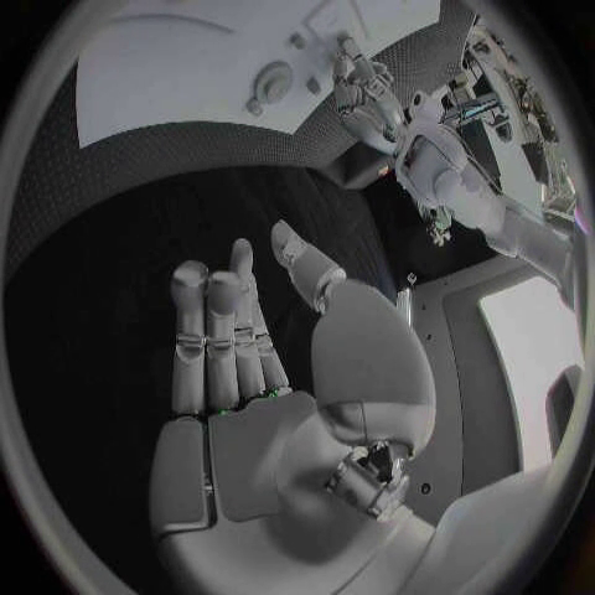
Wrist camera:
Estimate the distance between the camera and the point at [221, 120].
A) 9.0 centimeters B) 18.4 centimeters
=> B
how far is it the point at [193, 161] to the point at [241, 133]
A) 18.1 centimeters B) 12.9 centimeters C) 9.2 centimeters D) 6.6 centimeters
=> C
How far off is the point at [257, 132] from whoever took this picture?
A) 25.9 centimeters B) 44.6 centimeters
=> A
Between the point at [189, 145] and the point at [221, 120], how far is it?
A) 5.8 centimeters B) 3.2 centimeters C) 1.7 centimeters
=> A
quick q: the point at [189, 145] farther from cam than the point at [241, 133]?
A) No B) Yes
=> A
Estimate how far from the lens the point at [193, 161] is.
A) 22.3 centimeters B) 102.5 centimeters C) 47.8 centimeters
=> A
